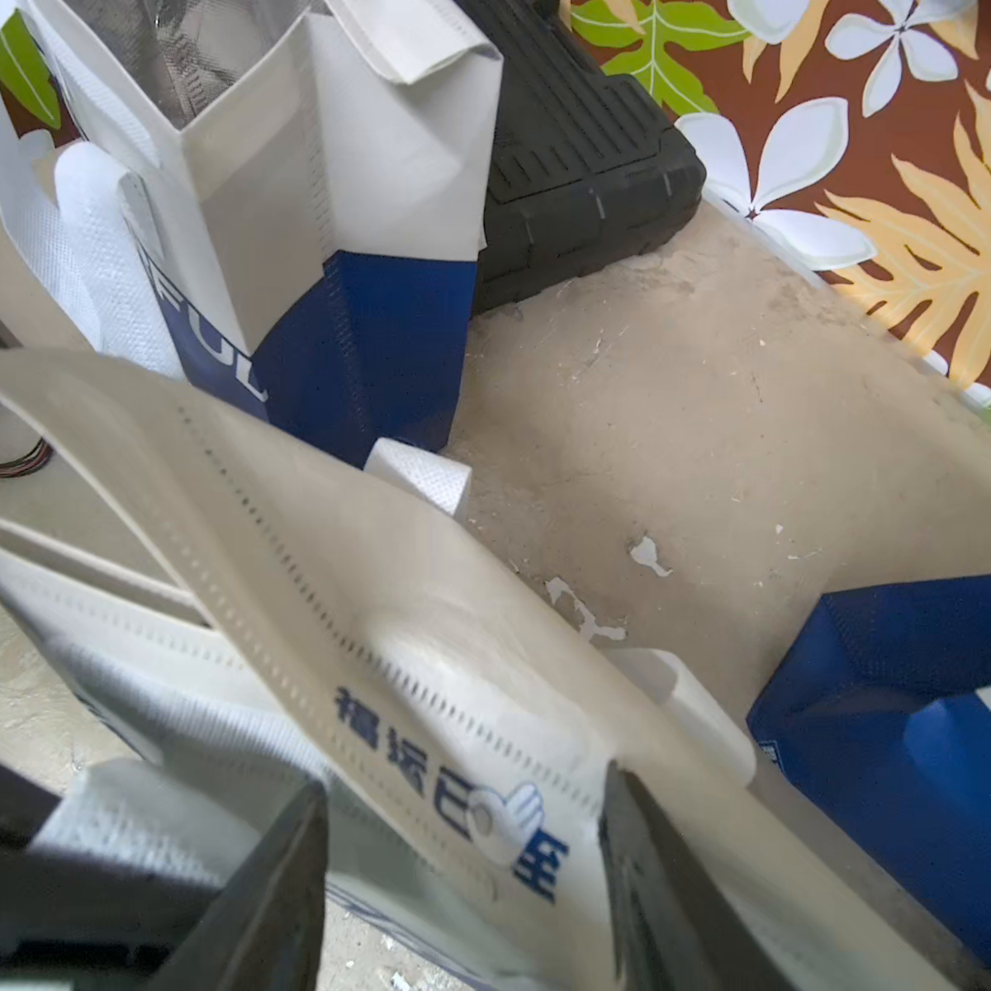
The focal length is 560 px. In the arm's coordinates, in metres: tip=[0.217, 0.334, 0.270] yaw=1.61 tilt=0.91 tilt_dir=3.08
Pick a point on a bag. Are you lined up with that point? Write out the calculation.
Bag: at (253, 249)
Where the gripper would land if it went straight down: (461, 809)
Gap right in the image: about -0.065 m
Gap up in the image: about 0.148 m
Image right, in the arm's axes = (cos(yaw), sin(yaw)) = (cos(1.61), sin(1.61)) = (-0.039, 0.999)
Image up, in the arm's axes = (-sin(yaw), cos(yaw)) = (-0.999, -0.039)
Move = gap right * image right + gap up * image up = -0.065 * (-0.039, 0.999) + 0.148 * (-0.999, -0.039) = (-0.145, -0.071) m
Target = tip + move = (0.217, 0.334) + (-0.145, -0.071) = (0.072, 0.263) m
Length of the move = sqrt((-0.145)^2 + (-0.071)^2) = 0.161 m
Lined up (within 0.02 m)? 0.161 >= 0.02, so no
